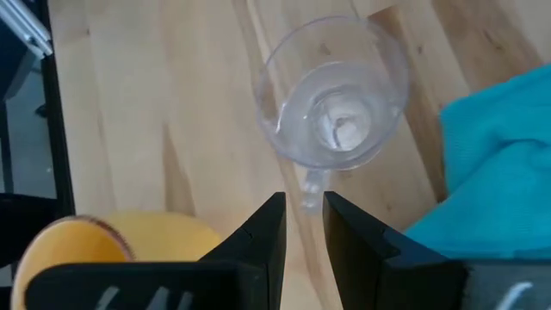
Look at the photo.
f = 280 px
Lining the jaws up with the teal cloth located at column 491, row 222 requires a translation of 4 inches to the right and 1 inch down.
